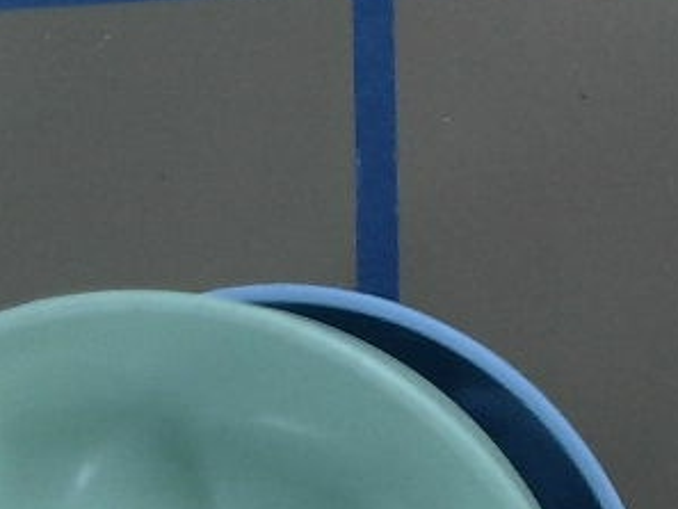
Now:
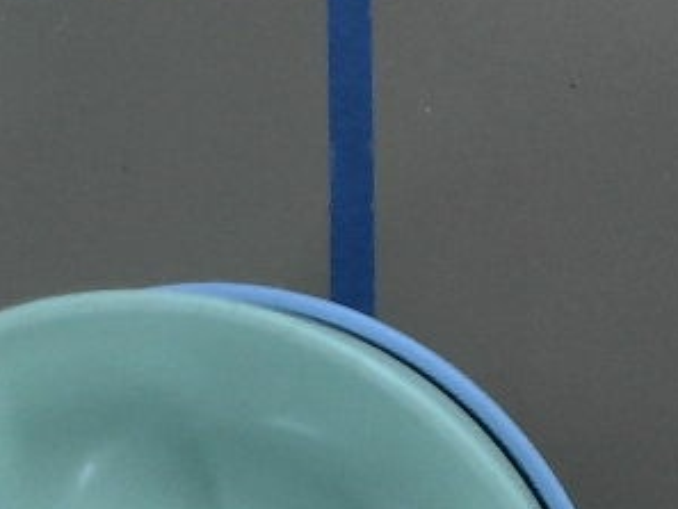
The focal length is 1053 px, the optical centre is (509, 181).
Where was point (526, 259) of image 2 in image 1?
[540, 257]
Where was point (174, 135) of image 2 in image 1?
[210, 145]
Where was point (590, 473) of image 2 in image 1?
[601, 455]
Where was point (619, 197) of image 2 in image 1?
[627, 199]
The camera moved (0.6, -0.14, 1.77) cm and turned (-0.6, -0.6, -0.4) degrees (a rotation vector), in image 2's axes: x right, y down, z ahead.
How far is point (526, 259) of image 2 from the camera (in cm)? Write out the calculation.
Match in image 1: (540, 257)
Lens distortion: small
Corrected for the turn = (540, 257) rotated by (0.6, 0.6, 0.4) degrees = (551, 246)
Disparity in x = 551 - 526 = 25 px
Pixels from centre = 551 - 509 = 42 px
Depth = (focal length * move right - pixels from centre * move ahead) / disparity = (1053 * 0.6 - 42 * 1.77) / 25 = (631.8 - 74.34) / 25 = 557.46 / 25 = 22.3 cm
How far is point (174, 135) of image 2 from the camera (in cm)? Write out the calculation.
Match in image 1: (210, 145)
Lens distortion: small
Corrected for the turn = (210, 145) rotated by (0.6, 0.6, 0.4) degrees = (222, 132)
Disparity in x = 222 - 174 = 48 px
Pixels from centre = 222 - 509 = -287 px
Depth = (focal length * move right - pixels from centre * move ahead) / disparity = (1053 * 0.6 - (-287) * 1.77) / 48 = (631.8 - (-507.99)) / 48 = 1139.79 / 48 = 23.7 cm
